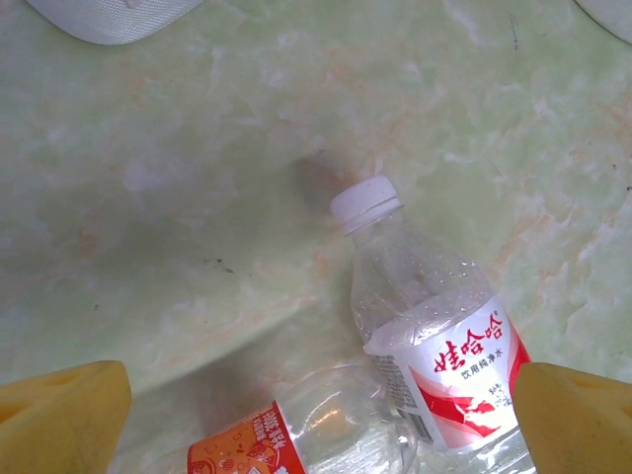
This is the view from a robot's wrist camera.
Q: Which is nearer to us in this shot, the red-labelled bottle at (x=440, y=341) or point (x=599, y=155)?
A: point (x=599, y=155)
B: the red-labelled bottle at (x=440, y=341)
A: B
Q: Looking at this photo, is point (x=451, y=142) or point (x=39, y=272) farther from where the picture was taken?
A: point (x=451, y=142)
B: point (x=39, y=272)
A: A
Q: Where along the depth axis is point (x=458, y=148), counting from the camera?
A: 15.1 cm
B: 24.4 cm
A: B
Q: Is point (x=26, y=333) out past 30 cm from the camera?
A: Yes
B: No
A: B
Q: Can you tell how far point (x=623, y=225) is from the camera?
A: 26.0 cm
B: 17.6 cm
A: A
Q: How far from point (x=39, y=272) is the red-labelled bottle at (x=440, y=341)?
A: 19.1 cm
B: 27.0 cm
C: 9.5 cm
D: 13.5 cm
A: A
